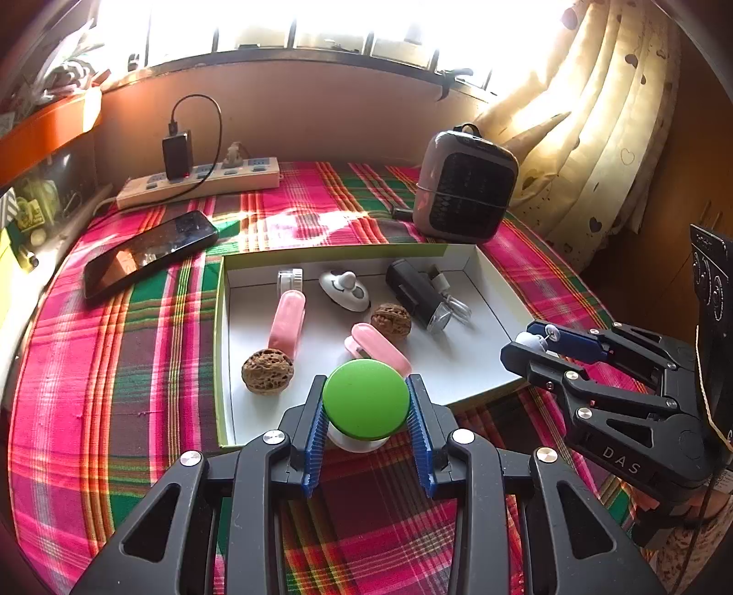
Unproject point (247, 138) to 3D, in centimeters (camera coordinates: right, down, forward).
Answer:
(-21.7, -31.4, 41.1)

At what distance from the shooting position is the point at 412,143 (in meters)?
0.501

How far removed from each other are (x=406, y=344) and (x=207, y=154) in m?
0.488

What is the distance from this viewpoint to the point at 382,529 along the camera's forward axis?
12.3 cm

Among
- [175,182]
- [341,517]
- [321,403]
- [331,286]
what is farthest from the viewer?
[175,182]

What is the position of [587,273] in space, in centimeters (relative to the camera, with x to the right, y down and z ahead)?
(79.0, -13.5, 77.7)

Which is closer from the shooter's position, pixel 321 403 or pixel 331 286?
pixel 321 403

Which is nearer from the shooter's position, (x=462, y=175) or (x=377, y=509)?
(x=377, y=509)

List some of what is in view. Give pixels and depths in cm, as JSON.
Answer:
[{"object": "white round hook", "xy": [344, 283], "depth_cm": 21.1}, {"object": "small white jar", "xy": [290, 278], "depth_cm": 20.2}, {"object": "black bike light", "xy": [414, 293], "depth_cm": 22.0}]

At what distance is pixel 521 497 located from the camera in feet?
0.199

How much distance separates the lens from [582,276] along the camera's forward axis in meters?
0.786

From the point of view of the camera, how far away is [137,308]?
184 mm

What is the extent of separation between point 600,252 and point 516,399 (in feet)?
3.019

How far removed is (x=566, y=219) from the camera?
688 mm

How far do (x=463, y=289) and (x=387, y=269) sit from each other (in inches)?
3.45

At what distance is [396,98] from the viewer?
1.389 feet

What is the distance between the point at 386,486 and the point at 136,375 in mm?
186

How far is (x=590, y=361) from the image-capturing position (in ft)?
0.444
